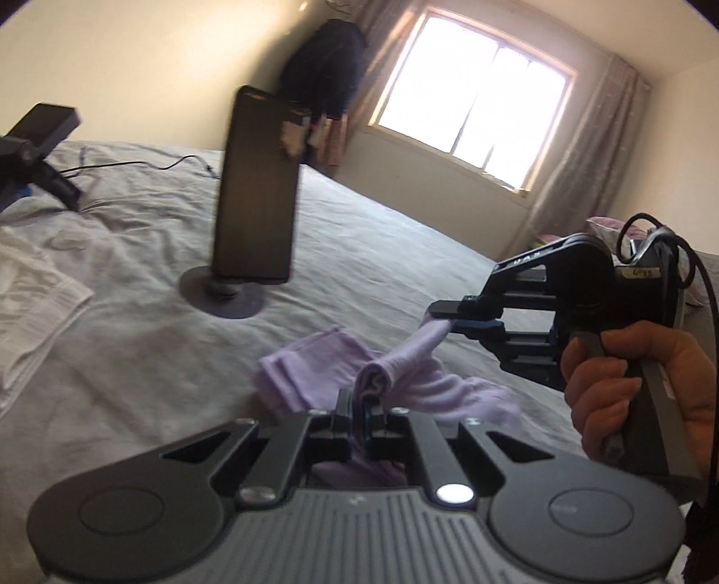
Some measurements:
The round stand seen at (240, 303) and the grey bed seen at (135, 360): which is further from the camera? The round stand.
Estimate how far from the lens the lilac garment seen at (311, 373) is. About 7.9 in.
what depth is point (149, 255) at About 11.3 in.
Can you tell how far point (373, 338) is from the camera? About 12.9 in.
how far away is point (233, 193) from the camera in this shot About 9.3 in.
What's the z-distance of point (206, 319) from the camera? About 9.8 in.
